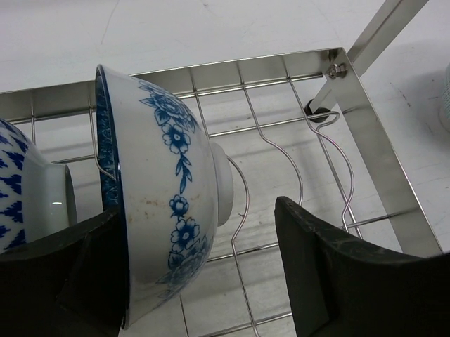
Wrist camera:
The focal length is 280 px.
the patterned bowl at pixel [171, 189] sideways distance from gripper	left 1.1 cm
